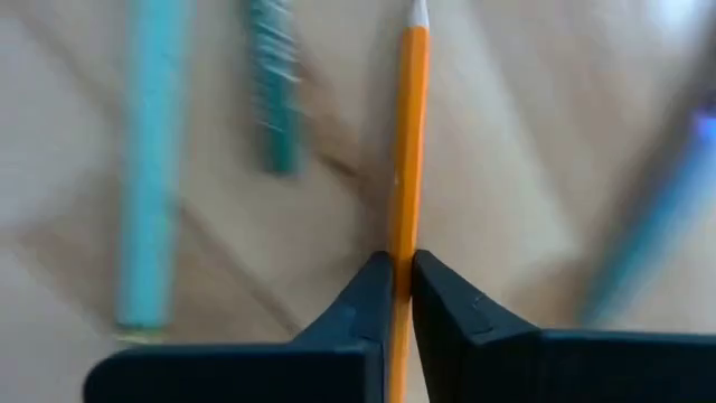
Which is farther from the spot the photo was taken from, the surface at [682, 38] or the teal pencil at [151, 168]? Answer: It's the surface at [682, 38].
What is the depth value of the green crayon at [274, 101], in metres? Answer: Roughly 0.091 m from the viewpoint.
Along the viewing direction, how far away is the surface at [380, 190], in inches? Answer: That's 4.1 in.
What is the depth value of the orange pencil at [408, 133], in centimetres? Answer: About 9.7 cm.
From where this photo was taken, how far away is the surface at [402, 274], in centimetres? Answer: Close to 10.3 cm.
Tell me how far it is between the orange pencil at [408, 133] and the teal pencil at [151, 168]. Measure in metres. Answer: ~0.066 m
